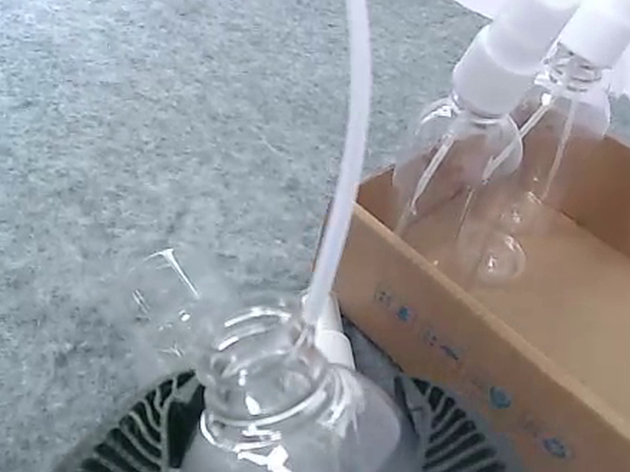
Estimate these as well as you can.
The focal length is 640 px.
- Report the point-to-point distance between the bottle @ (278, 471) and the spot at (172, 339). Answer in cm. Round it. Just the number.
= 14
- Report the point-to-point distance between the spot at (364, 295) and the spot at (295, 110). Answer in cm. Round it. Just the number.
= 16
- Report the point-to-point distance between the spot at (238, 279) and the spot at (451, 202). Answer in cm. Round it. Just the number.
= 10
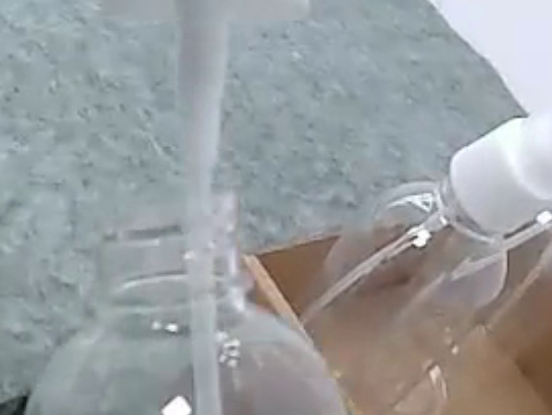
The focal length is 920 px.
- Report the point-to-point distance between the spot at (479, 165) and the spot at (7, 100). Answer in cm. Round it. Just the number.
= 18
- Report the point-to-point distance between the spot at (463, 283) and the bottle @ (153, 393). Answer in cm. Round it. Just the number.
= 14
- Report the point-to-point distance between the spot at (550, 112) and the spot at (1, 365). Answer in cm. Round it. Just the number.
= 16
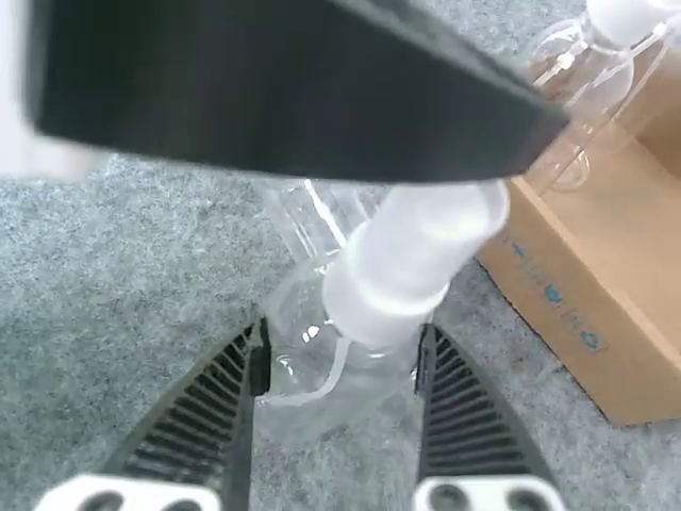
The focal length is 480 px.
- Report the point-to-point distance between the spot at (187, 168) and the spot at (316, 231). Answer in cm. Round it. Just the number.
= 7
- Report the point-to-point distance between the spot at (419, 254) and the spot at (513, 471). Answer in cm. Round it. Just the number.
= 4
- Report the point-to-point distance between the spot at (584, 232) and the spot at (219, 397). Answer in cm. Round it. Just the number.
= 23
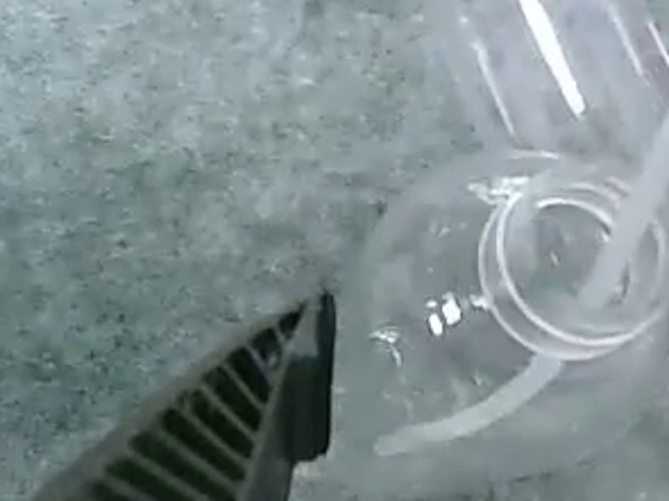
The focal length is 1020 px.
- Report the point-to-point distance between the spot at (366, 150) and the spot at (581, 53). Answer in cm. Round it. Just the number.
= 6
- Report the point-to-point distance between the spot at (214, 159) and the spot at (91, 268). Answer in cm. Round it. Just the number.
= 3
- Report the point-to-point distance between the spot at (472, 35) and the spot at (441, 456). Answer in cm. Round it. Just the number.
= 10
